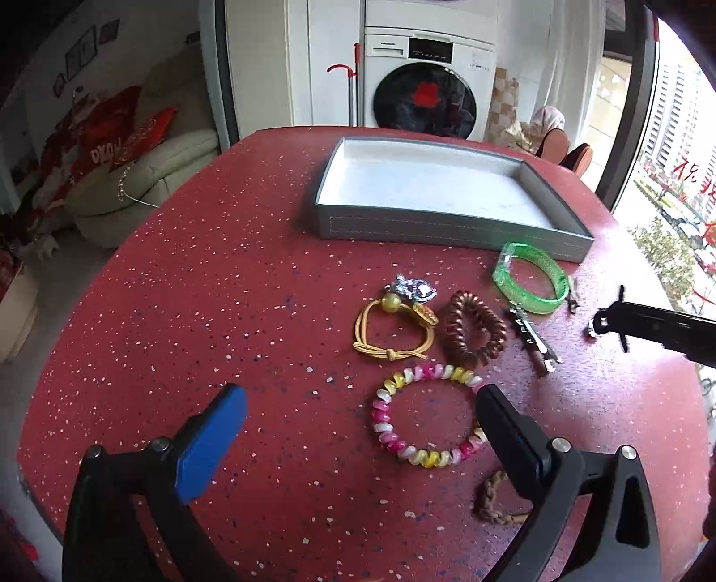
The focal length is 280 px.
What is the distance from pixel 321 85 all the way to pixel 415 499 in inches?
58.47

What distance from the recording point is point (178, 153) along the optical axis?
76.3 centimetres

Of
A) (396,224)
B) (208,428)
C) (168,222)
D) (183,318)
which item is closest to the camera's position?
(208,428)

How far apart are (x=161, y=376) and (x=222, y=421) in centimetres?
11.8

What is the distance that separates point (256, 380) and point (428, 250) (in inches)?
6.93

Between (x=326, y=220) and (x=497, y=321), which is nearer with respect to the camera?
(x=497, y=321)

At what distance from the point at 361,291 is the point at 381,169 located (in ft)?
0.728

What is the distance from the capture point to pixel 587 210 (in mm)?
329

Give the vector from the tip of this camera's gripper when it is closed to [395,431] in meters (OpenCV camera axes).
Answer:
(0.019, 0.034, 0.010)

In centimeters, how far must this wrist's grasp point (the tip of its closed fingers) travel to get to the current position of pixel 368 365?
3.7

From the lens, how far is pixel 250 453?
0.130m

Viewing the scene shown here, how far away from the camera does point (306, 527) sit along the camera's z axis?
4.15 inches

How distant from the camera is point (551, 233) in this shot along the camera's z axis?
0.214 m

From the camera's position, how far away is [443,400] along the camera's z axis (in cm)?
15.2

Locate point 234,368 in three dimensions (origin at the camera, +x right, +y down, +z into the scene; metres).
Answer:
(-0.082, 0.040, 0.164)

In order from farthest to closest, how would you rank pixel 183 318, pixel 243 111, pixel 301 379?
pixel 243 111 > pixel 183 318 > pixel 301 379

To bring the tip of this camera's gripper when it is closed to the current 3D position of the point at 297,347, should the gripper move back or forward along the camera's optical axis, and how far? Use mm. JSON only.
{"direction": "forward", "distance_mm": 44}

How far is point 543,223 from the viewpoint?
0.896 feet

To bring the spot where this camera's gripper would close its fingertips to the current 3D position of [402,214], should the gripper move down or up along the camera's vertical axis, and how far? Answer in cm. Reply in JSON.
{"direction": "up", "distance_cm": 11.0}

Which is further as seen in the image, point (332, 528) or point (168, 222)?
point (168, 222)

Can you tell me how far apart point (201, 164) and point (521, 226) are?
124.5 centimetres

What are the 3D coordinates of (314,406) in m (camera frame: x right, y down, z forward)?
(-0.027, 0.058, 0.150)

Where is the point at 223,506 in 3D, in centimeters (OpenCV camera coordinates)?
(-7.5, 10.9, 10.7)

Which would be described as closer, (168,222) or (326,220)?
(326,220)

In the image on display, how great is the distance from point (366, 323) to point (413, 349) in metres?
0.037

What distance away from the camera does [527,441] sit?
0.067m

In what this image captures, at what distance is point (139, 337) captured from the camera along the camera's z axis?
0.575 feet
